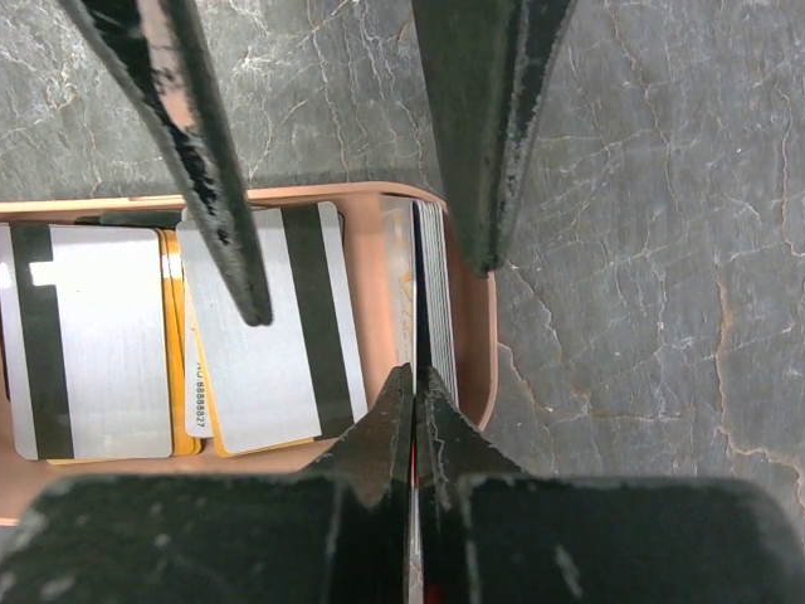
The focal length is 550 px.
Jaw opening for the striped card located at (x=79, y=279) (centimeters)? Roughly is fine. Leave out the unit.
Answer: 6
Give an estimate of the overall length of the striped card located at (x=79, y=279). In centimeters, please. Roughly is fine. Leave out the unit.
Answer: 9
